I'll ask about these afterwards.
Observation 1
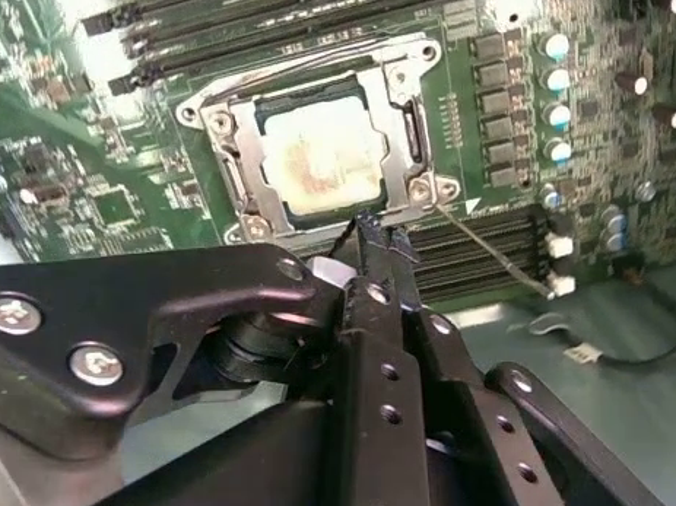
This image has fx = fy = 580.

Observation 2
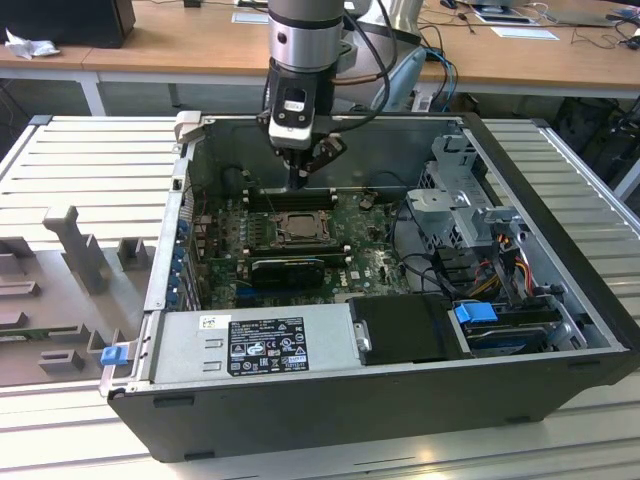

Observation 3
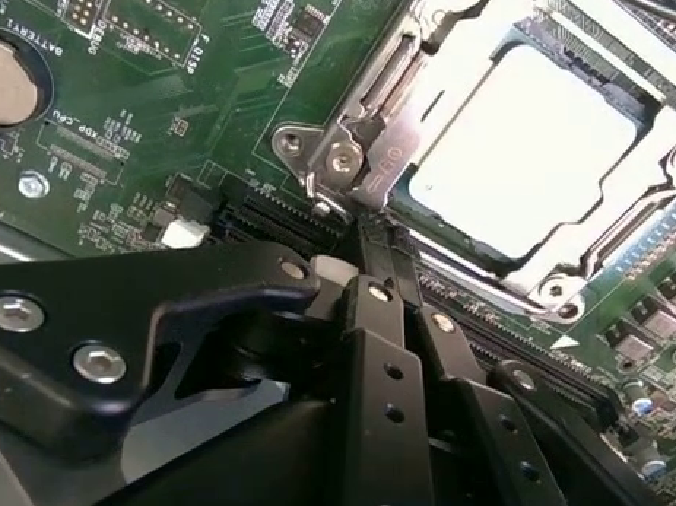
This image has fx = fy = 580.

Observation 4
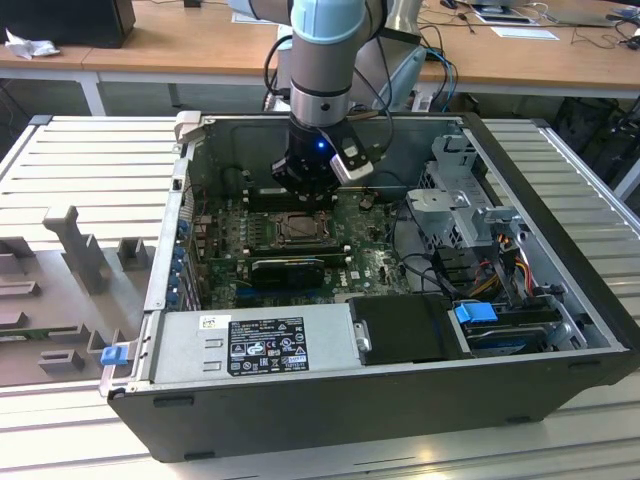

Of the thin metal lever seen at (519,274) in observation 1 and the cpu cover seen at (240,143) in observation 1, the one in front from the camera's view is the cpu cover.
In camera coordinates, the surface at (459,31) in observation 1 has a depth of 21.5 centimeters.
